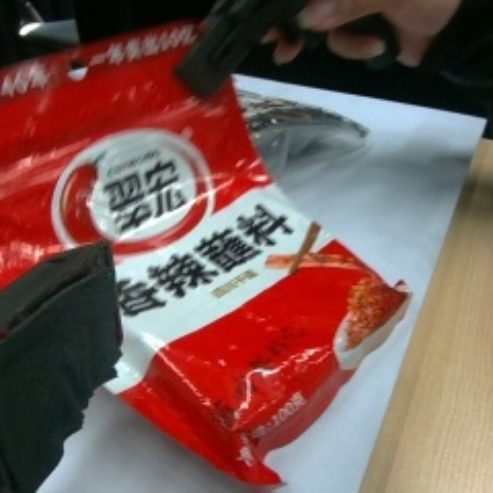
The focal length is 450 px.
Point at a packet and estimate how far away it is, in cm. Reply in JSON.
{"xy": [66, 159], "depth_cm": 21.9}
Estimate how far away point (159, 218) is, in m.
0.236
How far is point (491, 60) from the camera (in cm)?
28.3
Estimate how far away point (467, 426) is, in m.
0.205
